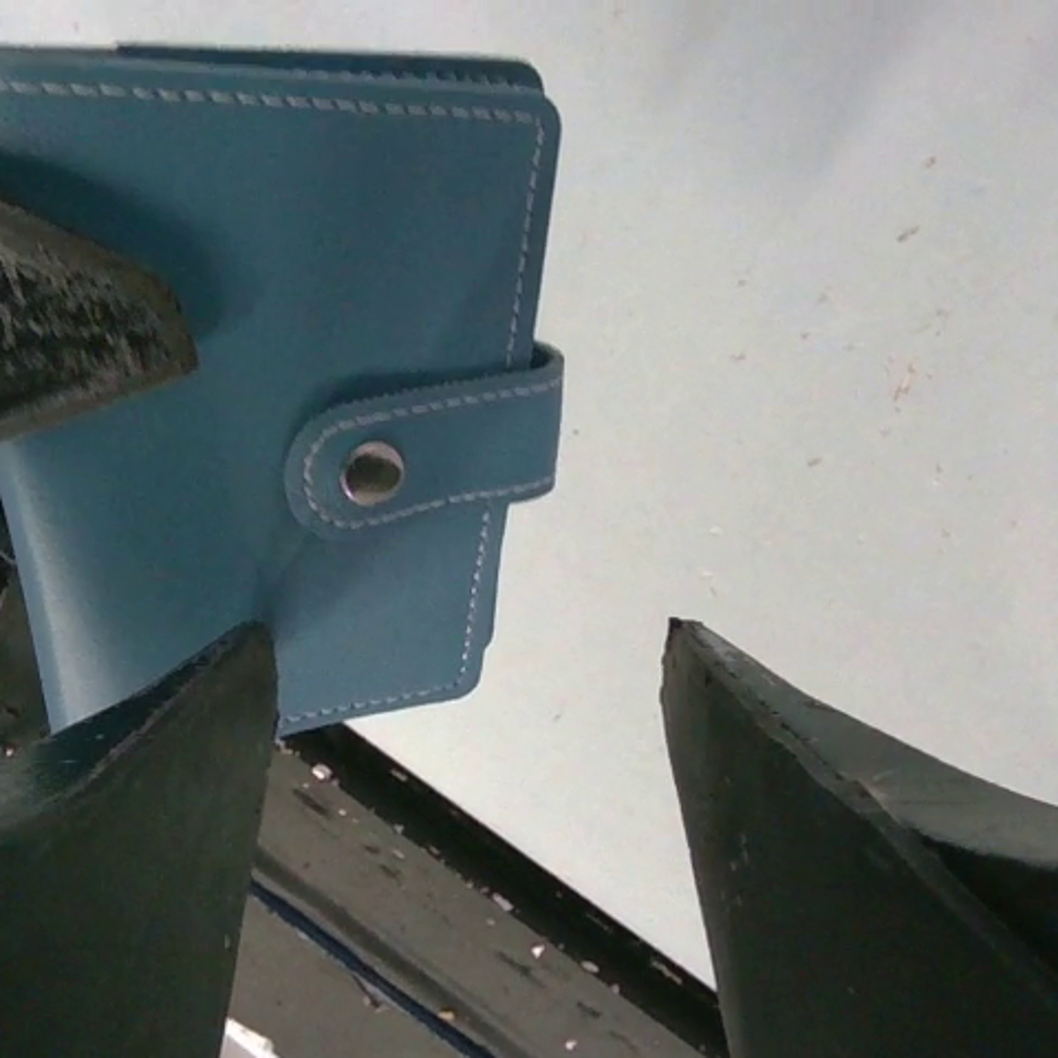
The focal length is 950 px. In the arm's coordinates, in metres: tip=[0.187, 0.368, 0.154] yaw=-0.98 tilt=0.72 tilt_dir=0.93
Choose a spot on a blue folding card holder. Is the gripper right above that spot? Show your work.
Blue folding card holder: at (322, 186)
Where the gripper would land: (476, 631)
Gap right in the picture ≈ -0.012 m
Gap up in the picture ≈ 0.066 m
Picture right, in the arm's axes = (cos(yaw), sin(yaw)) = (cos(-0.98), sin(-0.98)) = (0.557, -0.830)
Picture up, in the arm's axes = (-sin(yaw), cos(yaw)) = (0.830, 0.557)
Move = gap right × picture right + gap up × picture up = -0.012 × (0.557, -0.830) + 0.066 × (0.830, 0.557) = (0.048, 0.047) m
Goal = tip + move = (0.187, 0.368) + (0.048, 0.047) = (0.235, 0.415) m
Length of the move = √(0.048² + 0.047²) = 0.067 m
Lined up (within 0.02 m)? 0.067 ≥ 0.02, so no
